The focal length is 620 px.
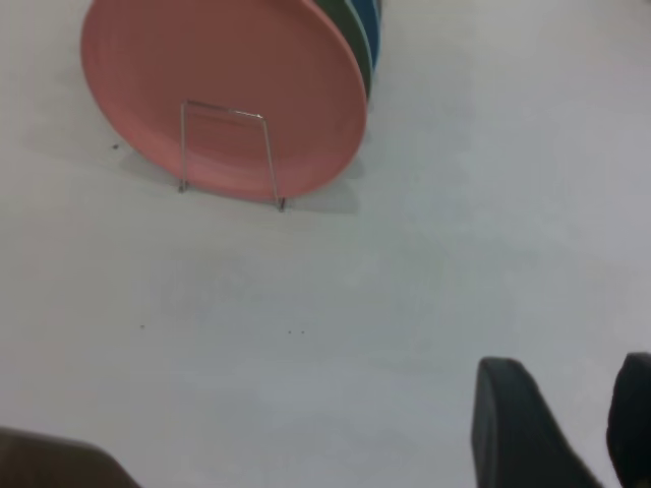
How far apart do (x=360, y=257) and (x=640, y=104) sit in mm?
332

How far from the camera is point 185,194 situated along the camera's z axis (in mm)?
509

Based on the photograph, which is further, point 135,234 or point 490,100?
point 490,100

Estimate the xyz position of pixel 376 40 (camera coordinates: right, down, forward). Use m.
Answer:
(0.041, -0.153, 0.453)

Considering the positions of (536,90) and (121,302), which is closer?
(121,302)

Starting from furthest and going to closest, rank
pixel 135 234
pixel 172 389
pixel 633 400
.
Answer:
pixel 135 234 → pixel 172 389 → pixel 633 400

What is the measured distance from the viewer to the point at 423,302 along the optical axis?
1.559 ft

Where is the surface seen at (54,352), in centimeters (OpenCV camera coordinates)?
(-18.5, 7.2, 43.3)

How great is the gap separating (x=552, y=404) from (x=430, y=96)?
300 millimetres

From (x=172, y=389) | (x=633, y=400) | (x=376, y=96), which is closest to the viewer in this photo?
(x=633, y=400)

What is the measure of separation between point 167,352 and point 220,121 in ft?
0.60

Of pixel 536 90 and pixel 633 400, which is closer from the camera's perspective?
pixel 633 400

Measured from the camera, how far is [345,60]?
1.337 feet

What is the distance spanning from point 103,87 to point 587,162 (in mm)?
414

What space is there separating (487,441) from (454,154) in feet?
1.53

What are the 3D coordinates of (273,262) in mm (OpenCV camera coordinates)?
(-37, 11, 483)

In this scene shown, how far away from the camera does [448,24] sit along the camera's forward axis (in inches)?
25.26

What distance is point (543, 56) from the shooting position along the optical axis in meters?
0.63

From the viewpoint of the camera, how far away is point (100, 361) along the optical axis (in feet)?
1.42

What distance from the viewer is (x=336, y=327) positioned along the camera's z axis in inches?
18.05

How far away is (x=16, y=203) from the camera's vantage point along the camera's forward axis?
0.49 meters

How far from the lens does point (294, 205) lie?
51.2 cm

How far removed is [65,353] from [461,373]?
279 mm
